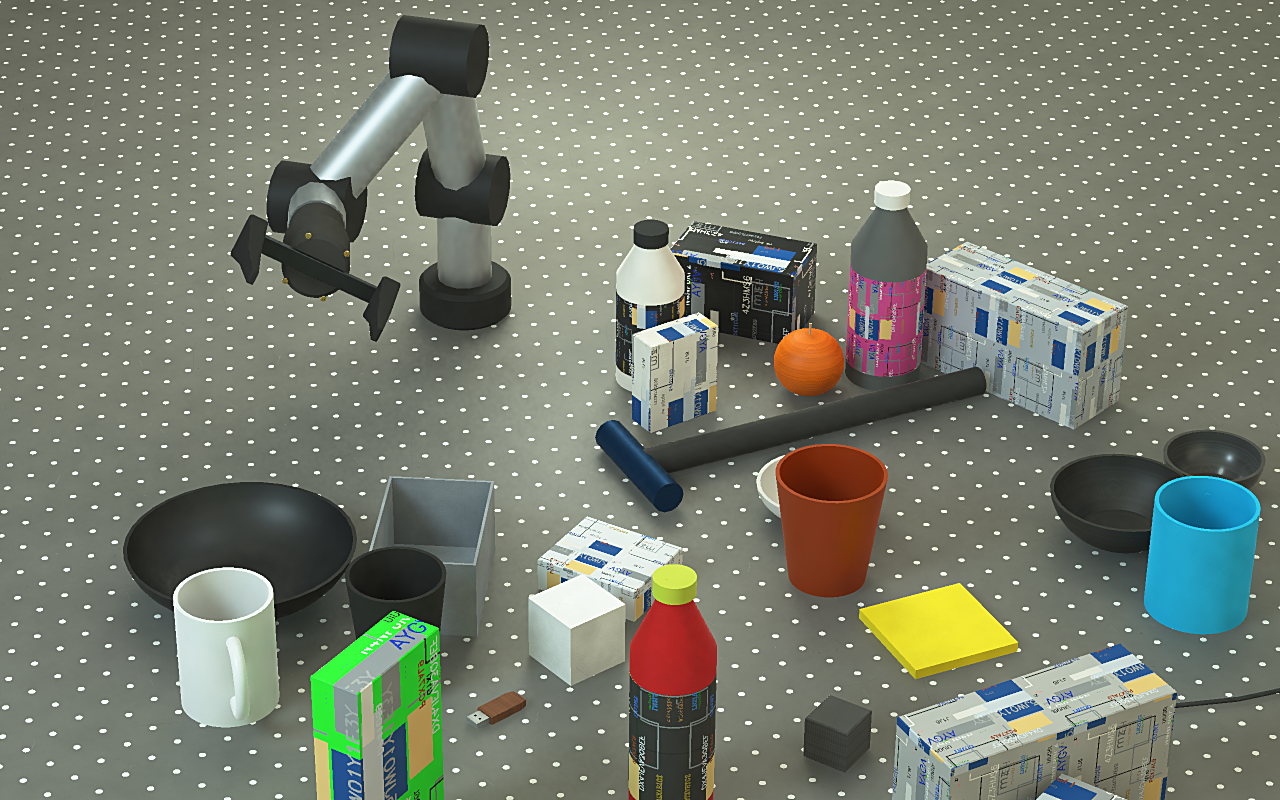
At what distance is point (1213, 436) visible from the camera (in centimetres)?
259.4

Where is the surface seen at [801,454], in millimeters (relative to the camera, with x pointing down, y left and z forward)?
(42, -126, 2446)

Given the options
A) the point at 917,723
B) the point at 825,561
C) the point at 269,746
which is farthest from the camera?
the point at 825,561

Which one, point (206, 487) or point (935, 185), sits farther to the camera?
point (935, 185)

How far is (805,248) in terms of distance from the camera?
9.139 feet

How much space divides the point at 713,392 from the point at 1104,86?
2.588 ft

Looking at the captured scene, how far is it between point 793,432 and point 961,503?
0.159 meters

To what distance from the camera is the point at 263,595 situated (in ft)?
7.524

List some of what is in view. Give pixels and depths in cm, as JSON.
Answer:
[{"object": "tile", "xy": [938, 630], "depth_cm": 238.5}, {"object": "cube", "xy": [576, 629], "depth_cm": 231.2}]

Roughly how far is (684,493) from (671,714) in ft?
1.476

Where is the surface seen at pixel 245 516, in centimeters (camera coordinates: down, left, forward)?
(9.2, 31.3, 249.1)

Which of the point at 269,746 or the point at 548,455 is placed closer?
the point at 269,746

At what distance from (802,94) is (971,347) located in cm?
60.5

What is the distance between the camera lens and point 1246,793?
7.310 ft

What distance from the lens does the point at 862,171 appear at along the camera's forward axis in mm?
3080

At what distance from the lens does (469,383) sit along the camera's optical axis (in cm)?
271.7

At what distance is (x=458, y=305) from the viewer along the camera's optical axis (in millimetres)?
2781

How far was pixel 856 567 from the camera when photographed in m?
2.427
